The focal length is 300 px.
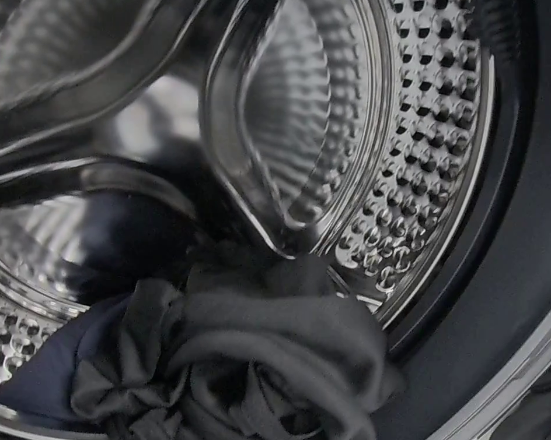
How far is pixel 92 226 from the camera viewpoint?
1.023 feet

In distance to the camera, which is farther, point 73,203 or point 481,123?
point 73,203

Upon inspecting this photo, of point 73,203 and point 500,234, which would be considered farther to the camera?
point 73,203

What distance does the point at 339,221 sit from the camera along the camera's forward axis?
41.9 cm

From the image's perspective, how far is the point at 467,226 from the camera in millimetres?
153

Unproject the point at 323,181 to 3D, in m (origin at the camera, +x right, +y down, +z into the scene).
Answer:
(0.061, -0.052, 0.406)

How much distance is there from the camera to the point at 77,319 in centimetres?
27.3

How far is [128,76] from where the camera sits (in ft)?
0.827

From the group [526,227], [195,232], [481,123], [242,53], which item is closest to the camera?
[526,227]

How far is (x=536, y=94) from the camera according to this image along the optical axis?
3.82 inches

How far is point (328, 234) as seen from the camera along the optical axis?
0.425 metres

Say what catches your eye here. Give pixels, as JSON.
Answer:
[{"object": "crumpled cloth garment", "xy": [282, 389]}, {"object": "drum", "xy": [97, 39]}]

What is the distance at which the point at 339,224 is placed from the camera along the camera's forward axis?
418 mm

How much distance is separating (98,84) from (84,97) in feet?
0.054

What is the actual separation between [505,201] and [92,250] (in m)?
0.377

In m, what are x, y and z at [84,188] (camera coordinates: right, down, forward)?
(-0.187, -0.039, 0.288)

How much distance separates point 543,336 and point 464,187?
3.68 inches

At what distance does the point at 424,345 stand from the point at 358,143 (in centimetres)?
30.2
